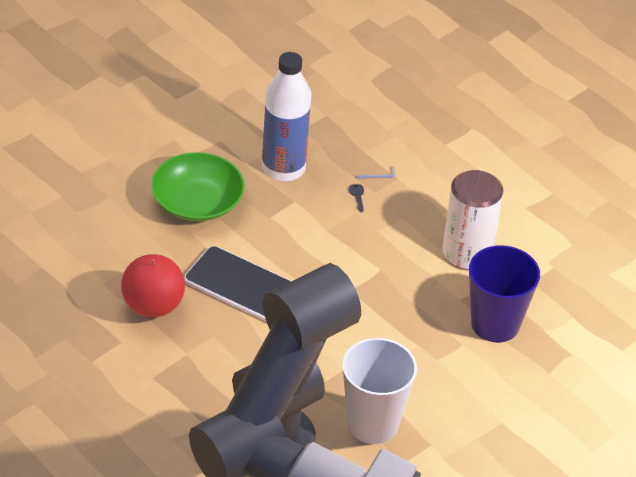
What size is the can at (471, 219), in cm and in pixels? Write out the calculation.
True size ≈ 13.3 cm
Edge pixels: (465, 269), (479, 170)
Size in the image = √((479 - 465)² + (269 - 170)²) = 100 px
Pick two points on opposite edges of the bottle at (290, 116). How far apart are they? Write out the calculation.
True size ≈ 5.7 cm
Edge pixels: (265, 115), (308, 117)
Size in the image = √((308 - 265)² + (117 - 115)²) = 43 px
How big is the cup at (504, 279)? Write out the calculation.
True size ≈ 11.9 cm
Edge pixels: (504, 246), (504, 341)
Size in the image = 341 - 246 = 95 px
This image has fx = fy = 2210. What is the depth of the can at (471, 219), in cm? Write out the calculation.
Depth = focal length · true size / size in the image = 2210 · 13.3 / 100 = 293.9 cm
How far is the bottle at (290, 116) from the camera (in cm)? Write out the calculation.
Depth = focal length · true size / size in the image = 2210 · 5.7 / 43 = 293.0 cm
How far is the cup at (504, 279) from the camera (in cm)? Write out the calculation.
Depth = focal length · true size / size in the image = 2210 · 11.9 / 95 = 276.8 cm
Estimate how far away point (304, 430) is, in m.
2.60
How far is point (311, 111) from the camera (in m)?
3.04
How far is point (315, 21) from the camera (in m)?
3.17
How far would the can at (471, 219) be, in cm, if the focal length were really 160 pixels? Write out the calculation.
Depth = focal length · true size / size in the image = 160 · 13.3 / 100 = 21.3 cm
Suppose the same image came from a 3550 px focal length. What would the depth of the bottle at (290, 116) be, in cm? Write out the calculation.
Depth = focal length · true size / size in the image = 3550 · 5.7 / 43 = 470.6 cm
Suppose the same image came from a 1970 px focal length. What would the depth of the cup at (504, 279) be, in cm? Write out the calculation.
Depth = focal length · true size / size in the image = 1970 · 11.9 / 95 = 246.8 cm
